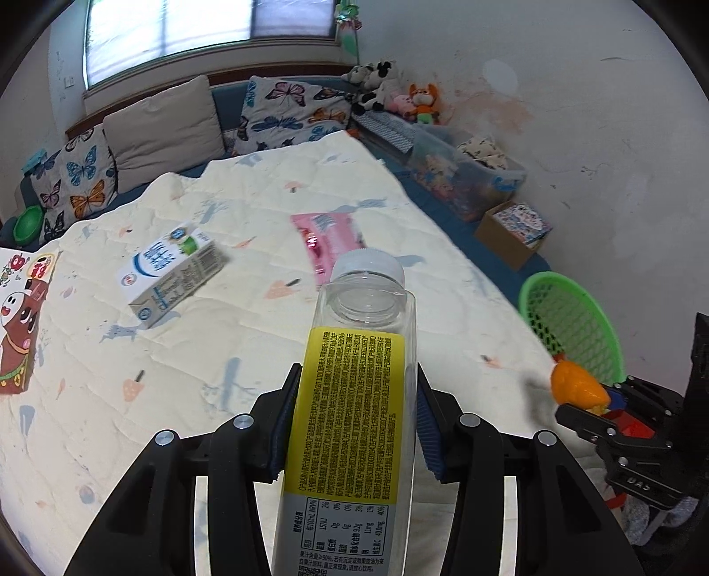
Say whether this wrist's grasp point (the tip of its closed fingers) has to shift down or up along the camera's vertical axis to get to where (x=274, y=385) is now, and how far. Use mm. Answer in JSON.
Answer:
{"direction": "down", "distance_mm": 32}

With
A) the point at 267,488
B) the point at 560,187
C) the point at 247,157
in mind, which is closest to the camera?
the point at 267,488

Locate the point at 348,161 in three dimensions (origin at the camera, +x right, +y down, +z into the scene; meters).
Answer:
(-0.008, -0.245, 0.432)

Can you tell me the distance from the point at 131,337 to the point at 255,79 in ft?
4.71

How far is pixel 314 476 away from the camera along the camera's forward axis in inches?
2.76

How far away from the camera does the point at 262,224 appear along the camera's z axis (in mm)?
320

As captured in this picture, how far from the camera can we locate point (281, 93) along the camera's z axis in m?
1.05

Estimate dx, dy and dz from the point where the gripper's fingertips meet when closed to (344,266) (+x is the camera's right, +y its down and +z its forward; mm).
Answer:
(-4, -52, 1)

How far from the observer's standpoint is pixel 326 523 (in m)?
0.06

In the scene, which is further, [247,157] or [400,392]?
[247,157]

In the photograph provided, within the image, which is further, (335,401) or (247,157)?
(247,157)

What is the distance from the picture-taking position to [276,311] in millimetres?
246

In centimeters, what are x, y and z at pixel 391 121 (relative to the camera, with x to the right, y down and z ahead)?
(19.1, -90.5, 114.4)

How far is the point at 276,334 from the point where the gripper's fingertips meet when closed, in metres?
0.12

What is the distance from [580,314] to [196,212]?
69.1cm

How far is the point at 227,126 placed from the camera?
109.8 centimetres

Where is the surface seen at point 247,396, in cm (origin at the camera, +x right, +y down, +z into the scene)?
(-8.3, 7.5, 19.4)

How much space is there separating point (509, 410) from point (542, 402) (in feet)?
0.16

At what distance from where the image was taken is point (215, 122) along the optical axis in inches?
40.10

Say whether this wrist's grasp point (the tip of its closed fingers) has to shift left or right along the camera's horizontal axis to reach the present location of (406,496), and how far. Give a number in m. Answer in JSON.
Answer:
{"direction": "right", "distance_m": 0.017}

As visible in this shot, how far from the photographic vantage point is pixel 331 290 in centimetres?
11.6

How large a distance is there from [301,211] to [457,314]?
0.768 ft

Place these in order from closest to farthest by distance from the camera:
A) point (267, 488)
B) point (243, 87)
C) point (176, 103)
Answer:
1. point (267, 488)
2. point (176, 103)
3. point (243, 87)

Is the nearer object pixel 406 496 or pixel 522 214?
pixel 406 496

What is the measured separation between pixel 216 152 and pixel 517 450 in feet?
4.91

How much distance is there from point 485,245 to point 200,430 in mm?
939

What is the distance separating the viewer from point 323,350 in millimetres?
96
